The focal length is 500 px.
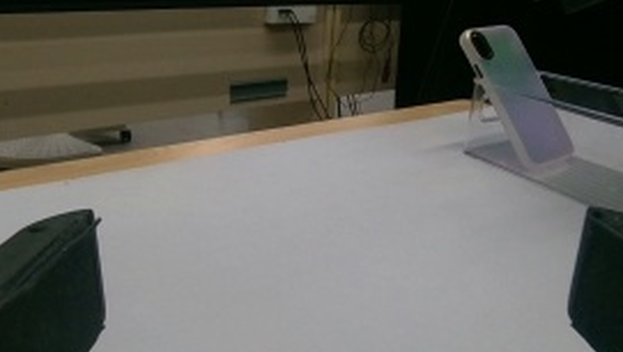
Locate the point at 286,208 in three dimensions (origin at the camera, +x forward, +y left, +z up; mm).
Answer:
(373, 20, -24)

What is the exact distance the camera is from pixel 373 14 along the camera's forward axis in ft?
5.708

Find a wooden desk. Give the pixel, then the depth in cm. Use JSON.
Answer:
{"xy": [136, 60], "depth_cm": 138.5}

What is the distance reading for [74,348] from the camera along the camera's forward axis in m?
0.080

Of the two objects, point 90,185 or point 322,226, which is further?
point 90,185

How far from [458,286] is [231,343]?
0.137 meters

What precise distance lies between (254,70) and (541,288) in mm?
1398

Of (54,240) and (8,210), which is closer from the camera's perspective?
(54,240)

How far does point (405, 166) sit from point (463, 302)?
0.647 ft

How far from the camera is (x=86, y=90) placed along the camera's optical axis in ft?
4.398

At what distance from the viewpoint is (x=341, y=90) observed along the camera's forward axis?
179.3 centimetres

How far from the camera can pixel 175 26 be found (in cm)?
140.7

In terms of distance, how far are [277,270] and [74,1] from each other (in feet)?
2.999

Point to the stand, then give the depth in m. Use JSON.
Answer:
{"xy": [598, 182], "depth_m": 0.438}

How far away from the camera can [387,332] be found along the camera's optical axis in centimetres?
25.2

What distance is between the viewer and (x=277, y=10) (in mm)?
1532

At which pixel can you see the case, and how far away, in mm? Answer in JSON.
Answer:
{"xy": [516, 95], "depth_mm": 451}

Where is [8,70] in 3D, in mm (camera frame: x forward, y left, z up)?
(1217, 764, 267)

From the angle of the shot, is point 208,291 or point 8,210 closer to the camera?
point 208,291

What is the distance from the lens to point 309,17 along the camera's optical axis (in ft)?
5.268
